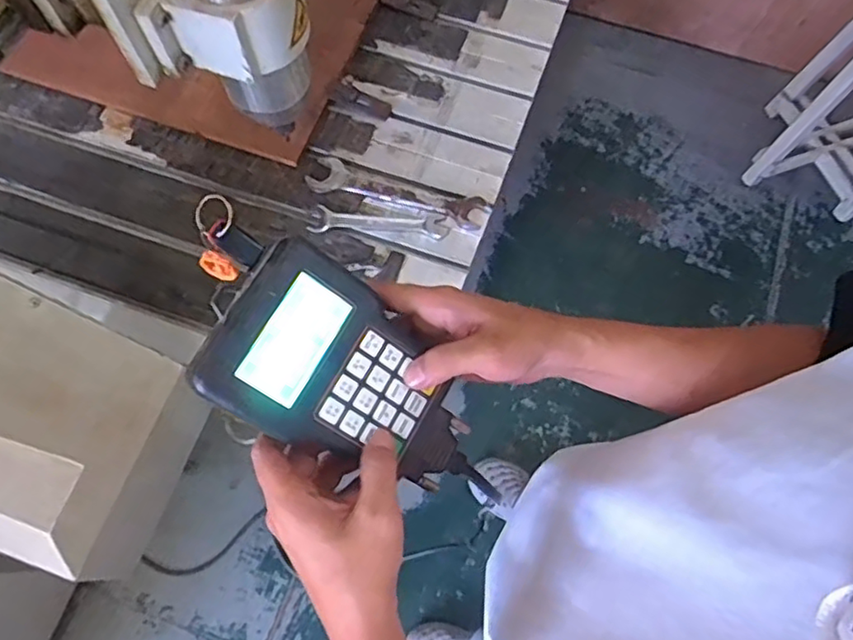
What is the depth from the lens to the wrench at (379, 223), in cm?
87.2
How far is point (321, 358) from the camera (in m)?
0.381
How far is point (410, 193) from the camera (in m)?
0.878
